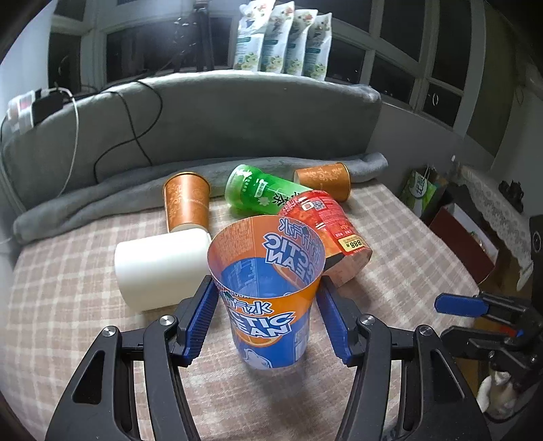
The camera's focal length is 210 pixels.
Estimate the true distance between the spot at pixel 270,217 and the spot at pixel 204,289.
Just about 5.9 centimeters.
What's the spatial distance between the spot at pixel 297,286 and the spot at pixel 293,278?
That's roughly 0.6 centimeters.
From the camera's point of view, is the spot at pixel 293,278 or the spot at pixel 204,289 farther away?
The spot at pixel 293,278, I'd say.
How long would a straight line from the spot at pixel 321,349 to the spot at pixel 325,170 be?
Just about 26.1 centimeters.
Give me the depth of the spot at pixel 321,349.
Roughly 17.9 centimeters from the viewpoint.
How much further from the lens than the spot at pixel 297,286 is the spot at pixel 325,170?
18.2 centimeters, approximately.
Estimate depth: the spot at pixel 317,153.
Depth: 42.2 centimeters.
